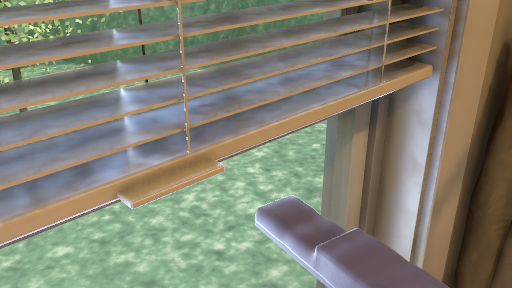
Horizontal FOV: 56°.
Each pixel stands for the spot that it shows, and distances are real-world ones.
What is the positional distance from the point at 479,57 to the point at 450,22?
3.31 inches

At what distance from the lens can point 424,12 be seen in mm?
529

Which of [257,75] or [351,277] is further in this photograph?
[257,75]

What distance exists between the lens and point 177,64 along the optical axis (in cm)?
33.8

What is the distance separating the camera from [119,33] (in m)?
0.326

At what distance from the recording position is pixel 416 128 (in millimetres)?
635

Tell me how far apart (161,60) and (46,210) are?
0.426ft

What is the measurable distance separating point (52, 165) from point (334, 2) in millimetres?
292

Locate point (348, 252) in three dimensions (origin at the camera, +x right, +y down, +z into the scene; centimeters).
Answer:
(3.7, 4.3, 19.1)

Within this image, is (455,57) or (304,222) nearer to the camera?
(304,222)

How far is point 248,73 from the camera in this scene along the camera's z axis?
39.5cm

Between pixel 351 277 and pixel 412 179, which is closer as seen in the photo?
pixel 351 277

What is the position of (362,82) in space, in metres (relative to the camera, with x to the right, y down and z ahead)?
(0.116, -0.067, 0.520)

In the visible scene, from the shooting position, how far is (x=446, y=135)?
621 mm

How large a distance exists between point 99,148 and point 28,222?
63 mm

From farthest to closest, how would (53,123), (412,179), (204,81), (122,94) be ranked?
(412,179)
(204,81)
(122,94)
(53,123)

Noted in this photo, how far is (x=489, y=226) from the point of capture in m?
0.792

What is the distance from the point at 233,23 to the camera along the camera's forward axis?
0.357 m

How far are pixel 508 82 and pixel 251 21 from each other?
20.87 inches

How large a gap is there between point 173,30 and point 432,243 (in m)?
0.542

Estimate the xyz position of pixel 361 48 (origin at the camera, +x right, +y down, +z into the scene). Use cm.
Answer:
(10.5, -9.5, 47.3)

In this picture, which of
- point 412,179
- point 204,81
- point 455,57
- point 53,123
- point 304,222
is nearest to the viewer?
point 304,222

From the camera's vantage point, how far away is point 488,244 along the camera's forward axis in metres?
0.809
